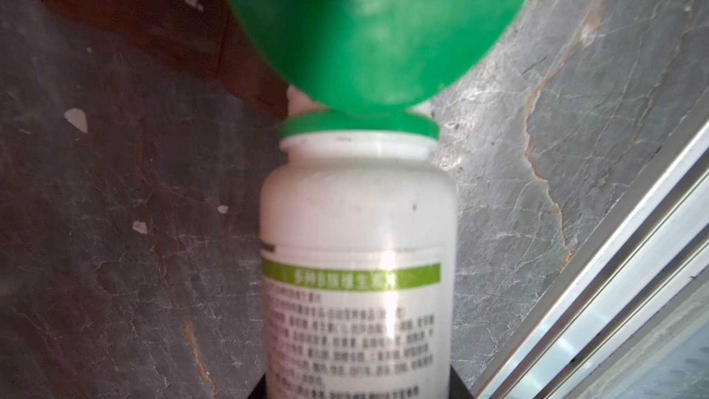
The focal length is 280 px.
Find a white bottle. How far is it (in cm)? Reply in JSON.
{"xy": [359, 201], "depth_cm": 5.4}
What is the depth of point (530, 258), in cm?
14.6
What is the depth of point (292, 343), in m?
0.058
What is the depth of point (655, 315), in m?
0.163
